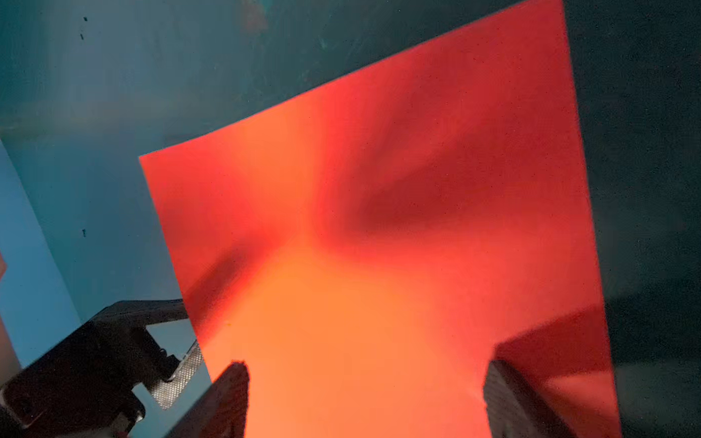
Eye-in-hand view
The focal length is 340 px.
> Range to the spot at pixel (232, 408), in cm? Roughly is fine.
9 cm.
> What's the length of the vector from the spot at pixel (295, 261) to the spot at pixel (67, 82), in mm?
279 mm.
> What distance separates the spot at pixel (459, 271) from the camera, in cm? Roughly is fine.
9 cm.
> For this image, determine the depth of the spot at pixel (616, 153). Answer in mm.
61 mm.
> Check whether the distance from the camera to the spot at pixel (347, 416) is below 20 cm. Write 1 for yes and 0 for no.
1
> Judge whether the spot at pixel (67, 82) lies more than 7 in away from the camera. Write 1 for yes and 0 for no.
1
